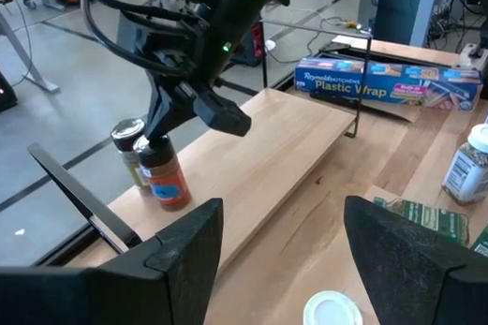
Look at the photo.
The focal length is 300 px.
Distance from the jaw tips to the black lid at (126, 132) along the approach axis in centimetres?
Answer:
26.3 cm
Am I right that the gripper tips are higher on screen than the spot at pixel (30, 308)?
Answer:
Yes
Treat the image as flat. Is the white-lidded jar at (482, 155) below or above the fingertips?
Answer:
Above
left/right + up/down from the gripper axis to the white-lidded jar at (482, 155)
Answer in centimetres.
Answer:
Right 26.8 cm and down 6.6 cm
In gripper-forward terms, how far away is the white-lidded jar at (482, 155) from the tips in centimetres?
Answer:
24.8 cm
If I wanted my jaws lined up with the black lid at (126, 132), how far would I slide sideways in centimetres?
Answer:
Left 16.6 cm
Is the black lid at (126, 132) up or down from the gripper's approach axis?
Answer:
Down
